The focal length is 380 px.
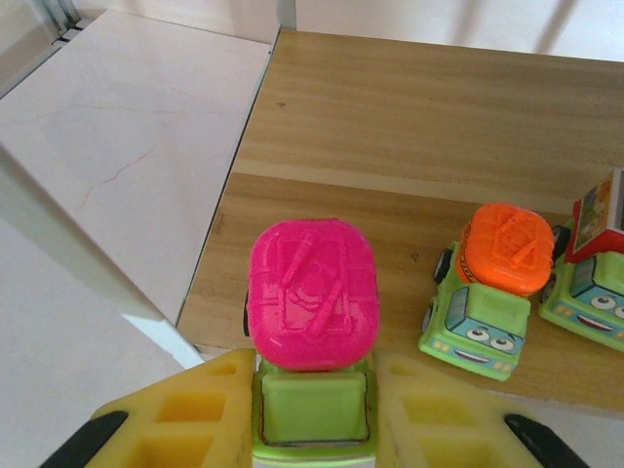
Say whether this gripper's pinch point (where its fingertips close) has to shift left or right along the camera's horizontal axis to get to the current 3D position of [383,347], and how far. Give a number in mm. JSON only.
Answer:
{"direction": "right", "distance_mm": 24}

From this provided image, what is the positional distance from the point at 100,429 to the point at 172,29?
1.863 ft

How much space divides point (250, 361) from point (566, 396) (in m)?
0.109

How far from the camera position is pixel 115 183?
0.374 meters

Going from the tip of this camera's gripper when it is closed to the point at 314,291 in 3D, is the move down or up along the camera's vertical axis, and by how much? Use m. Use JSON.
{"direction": "up", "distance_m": 0.023}

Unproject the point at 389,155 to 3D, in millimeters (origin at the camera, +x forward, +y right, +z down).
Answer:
(182, 38, -37)

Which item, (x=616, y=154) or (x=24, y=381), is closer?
(x=616, y=154)

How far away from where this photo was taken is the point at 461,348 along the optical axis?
0.120 m

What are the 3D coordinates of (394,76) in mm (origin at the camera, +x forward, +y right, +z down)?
(213, 47, -88)

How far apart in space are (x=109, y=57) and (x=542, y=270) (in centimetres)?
54.3

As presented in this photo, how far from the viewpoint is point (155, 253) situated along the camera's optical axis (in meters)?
0.335

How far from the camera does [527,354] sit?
13.1cm

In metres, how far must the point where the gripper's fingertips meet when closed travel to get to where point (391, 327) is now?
0.051

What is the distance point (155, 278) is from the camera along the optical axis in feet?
1.057

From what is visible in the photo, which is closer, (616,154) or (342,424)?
(342,424)

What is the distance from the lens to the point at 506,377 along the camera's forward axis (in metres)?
0.123

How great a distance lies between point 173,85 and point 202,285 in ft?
1.259

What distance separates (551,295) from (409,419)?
9.6 centimetres

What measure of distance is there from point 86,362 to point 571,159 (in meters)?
0.338

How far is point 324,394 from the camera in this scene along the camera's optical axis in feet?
0.241

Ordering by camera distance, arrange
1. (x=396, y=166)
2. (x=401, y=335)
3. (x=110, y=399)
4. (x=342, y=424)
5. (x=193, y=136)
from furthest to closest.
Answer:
(x=193, y=136) → (x=110, y=399) → (x=396, y=166) → (x=401, y=335) → (x=342, y=424)

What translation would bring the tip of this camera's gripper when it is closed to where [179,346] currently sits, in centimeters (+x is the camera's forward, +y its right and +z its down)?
(2.9, -4.3, 0.3)

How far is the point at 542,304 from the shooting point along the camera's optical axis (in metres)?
0.134

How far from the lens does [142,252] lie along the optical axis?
0.336 m

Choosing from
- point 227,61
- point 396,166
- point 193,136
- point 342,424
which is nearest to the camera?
point 342,424

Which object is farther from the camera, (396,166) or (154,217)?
(154,217)

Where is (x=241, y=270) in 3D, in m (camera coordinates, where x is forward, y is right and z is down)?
(0.149, -0.027, 0.014)
